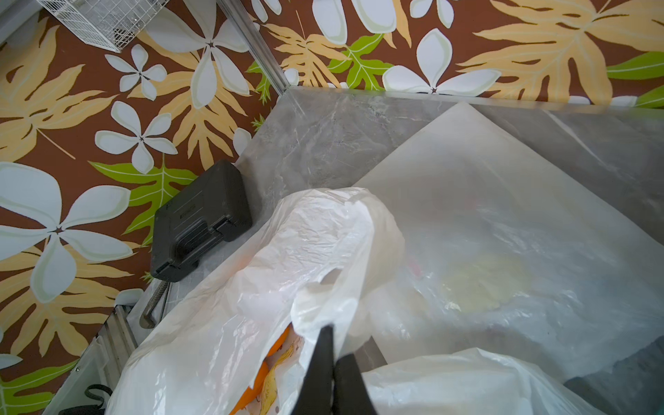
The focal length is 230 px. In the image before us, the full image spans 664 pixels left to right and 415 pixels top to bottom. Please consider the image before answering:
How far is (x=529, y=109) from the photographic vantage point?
0.367 metres

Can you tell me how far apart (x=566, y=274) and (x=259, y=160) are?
59.7cm

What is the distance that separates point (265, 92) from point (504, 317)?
0.764m

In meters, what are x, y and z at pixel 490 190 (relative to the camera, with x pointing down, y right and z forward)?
(-0.021, 0.218, 0.317)

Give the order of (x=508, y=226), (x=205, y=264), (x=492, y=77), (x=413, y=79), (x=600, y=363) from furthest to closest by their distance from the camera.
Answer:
1. (x=205, y=264)
2. (x=413, y=79)
3. (x=492, y=77)
4. (x=508, y=226)
5. (x=600, y=363)

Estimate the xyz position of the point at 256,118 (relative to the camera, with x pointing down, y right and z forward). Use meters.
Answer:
(-0.261, -0.233, 0.734)

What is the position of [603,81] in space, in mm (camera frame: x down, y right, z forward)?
(-163, 381, 323)

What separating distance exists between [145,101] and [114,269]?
377 millimetres

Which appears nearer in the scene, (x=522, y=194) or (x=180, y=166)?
(x=522, y=194)

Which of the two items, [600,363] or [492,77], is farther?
[492,77]

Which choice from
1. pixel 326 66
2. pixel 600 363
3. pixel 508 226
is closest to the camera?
pixel 600 363

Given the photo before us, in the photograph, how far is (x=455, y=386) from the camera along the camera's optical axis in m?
0.221

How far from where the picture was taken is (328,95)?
1.991 feet

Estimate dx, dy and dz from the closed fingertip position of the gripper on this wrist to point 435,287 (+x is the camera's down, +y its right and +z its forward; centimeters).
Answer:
(4.9, 13.9, 21.4)

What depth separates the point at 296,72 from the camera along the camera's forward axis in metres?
0.684

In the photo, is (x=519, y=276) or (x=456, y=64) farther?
(x=456, y=64)

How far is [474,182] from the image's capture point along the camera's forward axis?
33.1cm

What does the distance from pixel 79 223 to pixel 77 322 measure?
0.755 feet

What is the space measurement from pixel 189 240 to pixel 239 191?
0.144m

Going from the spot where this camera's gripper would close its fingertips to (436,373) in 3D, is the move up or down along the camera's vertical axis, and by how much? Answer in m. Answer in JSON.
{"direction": "down", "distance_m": 0.101}

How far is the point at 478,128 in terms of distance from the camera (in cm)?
35.6

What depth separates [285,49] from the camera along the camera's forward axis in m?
0.626

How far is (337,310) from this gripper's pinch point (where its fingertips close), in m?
0.012

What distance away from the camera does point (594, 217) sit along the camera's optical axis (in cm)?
25.8

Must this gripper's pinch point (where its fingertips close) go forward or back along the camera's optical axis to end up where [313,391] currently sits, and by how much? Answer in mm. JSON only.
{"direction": "back", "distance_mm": 33}

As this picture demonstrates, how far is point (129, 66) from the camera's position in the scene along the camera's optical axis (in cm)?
47.9

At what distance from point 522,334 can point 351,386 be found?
0.284m
